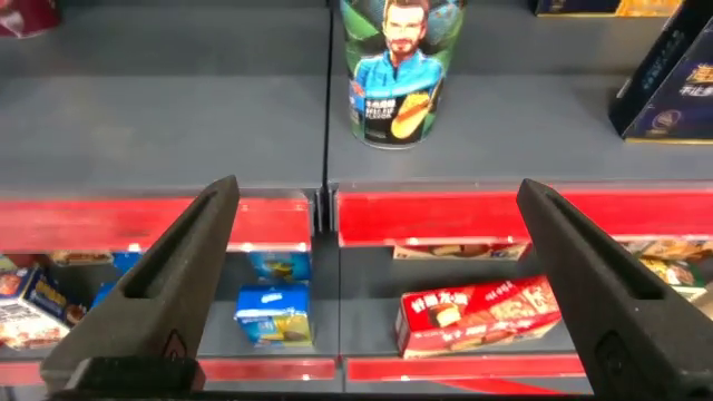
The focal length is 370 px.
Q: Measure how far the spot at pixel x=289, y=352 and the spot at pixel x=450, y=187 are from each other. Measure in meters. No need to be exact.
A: 0.42
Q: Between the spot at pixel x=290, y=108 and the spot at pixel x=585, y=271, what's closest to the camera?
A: spot at pixel x=585, y=271
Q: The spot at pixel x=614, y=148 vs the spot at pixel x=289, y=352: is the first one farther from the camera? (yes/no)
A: No.
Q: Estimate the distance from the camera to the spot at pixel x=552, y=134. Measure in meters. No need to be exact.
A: 0.28
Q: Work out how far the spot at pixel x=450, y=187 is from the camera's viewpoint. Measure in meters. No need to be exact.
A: 0.25
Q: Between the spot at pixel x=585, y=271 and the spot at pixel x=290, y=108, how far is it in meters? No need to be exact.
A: 0.26
